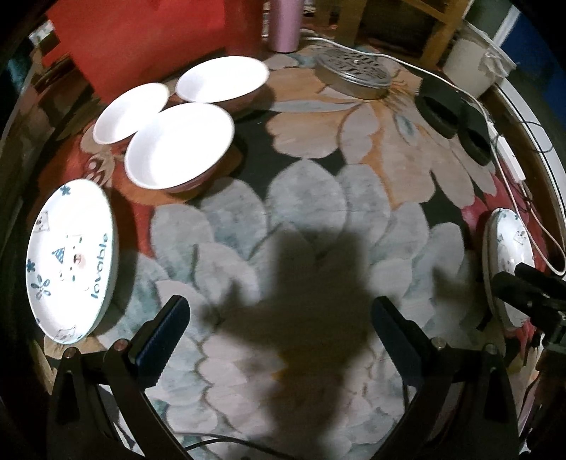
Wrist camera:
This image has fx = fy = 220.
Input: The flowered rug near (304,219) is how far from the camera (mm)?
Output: Measured from the camera, the flowered rug near (304,219) is 211 millimeters away.
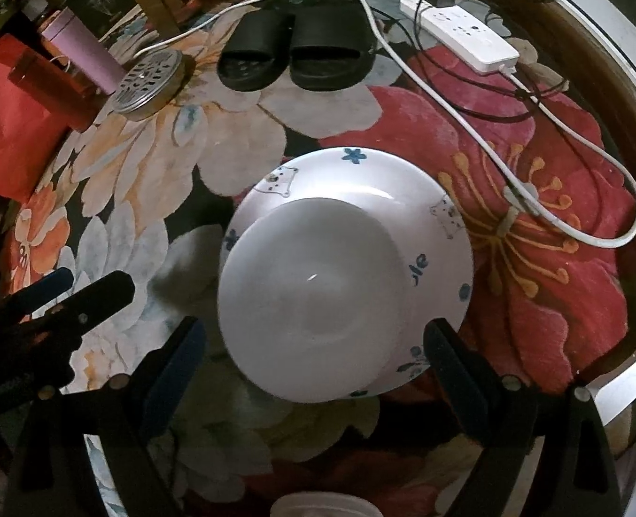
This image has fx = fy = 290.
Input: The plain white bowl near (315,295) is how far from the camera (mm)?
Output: Measured from the camera, the plain white bowl near (315,295) is 165 millimeters away.
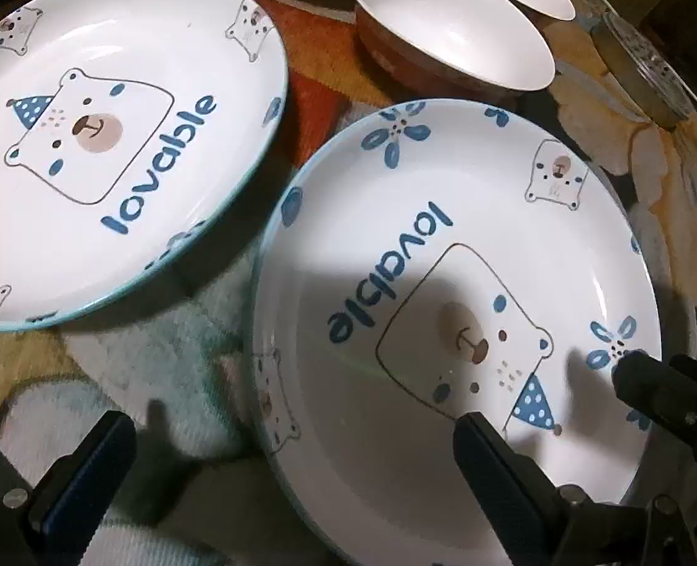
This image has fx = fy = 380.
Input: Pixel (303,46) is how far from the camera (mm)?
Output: Measured from the camera, pixel (303,46) is 174 millimeters away.
